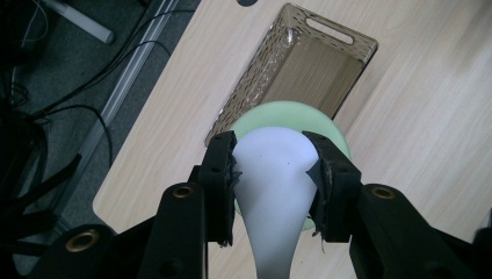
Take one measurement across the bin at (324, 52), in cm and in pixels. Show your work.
Actual size ≈ 16.8 cm
Opposite edges: (247, 67), (332, 117)
Apparent size = √((332 − 247)² + (117 − 67)²) = 99 px
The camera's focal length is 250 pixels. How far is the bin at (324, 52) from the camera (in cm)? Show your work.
Distance from the camera = focal length × actual size ÷ apparent size = 250 × 16.8 ÷ 99 = 42.4 cm
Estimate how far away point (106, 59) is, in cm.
130.2
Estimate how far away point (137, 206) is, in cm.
51.5
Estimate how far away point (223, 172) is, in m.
0.08
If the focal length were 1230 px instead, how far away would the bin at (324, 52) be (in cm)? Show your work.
Distance from the camera = focal length × actual size ÷ apparent size = 1230 × 16.8 ÷ 99 = 208.7 cm
